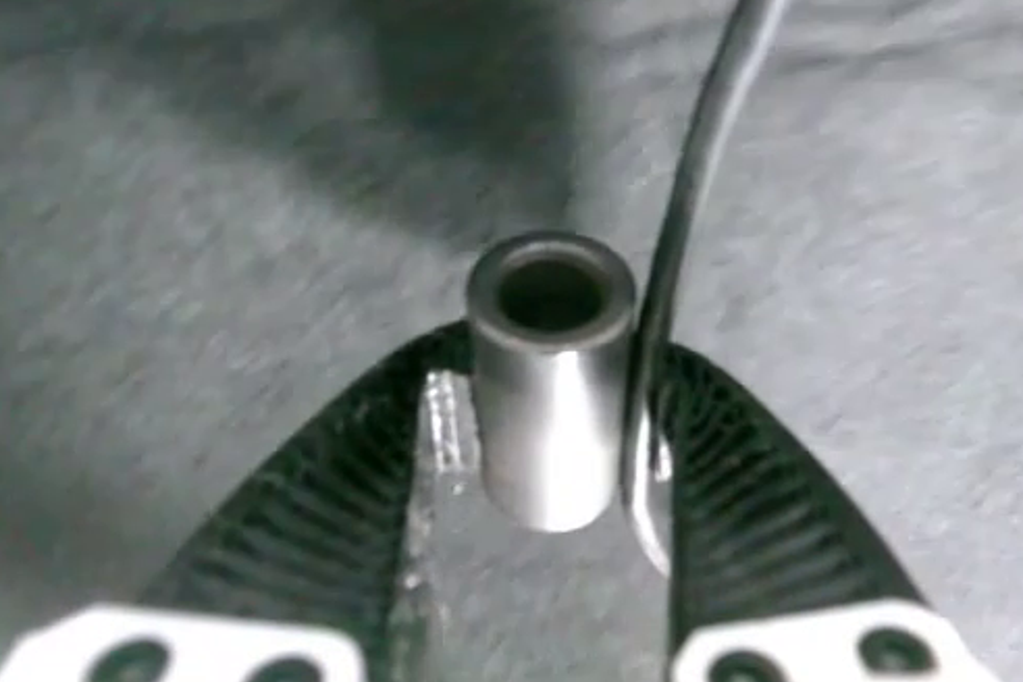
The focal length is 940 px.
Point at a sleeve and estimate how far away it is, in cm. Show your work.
Pixel: (547, 437)
Edge pixels: (470, 381), (626, 381)
Apparent span = 626 - 470 = 156 px
Physical span: about 1.9 cm
Depth = focal length * physical span / apparent span = 940 * 1.9 / 156 = 11.4 cm
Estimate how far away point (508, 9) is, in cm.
12.6
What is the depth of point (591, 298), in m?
0.12
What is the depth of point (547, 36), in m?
0.13
